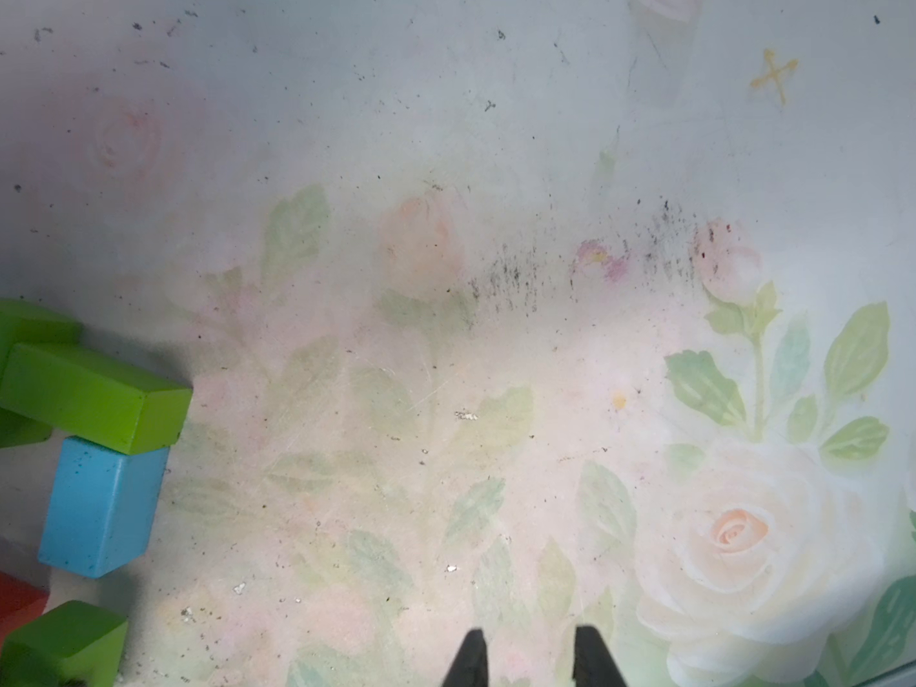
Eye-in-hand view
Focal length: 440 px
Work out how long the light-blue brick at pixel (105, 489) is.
2.3 in.

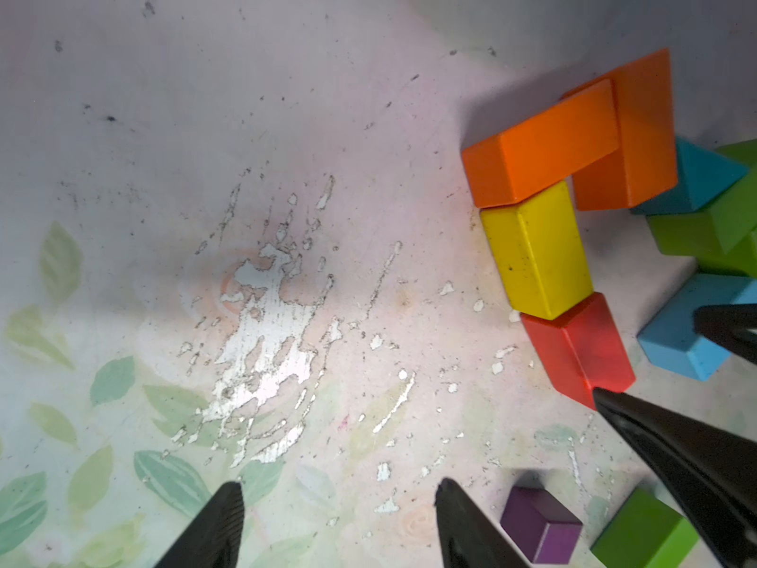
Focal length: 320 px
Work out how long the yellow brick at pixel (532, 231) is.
2.3 in.

